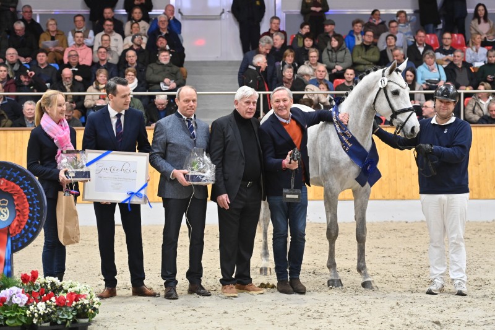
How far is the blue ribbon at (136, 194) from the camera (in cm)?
1086.0
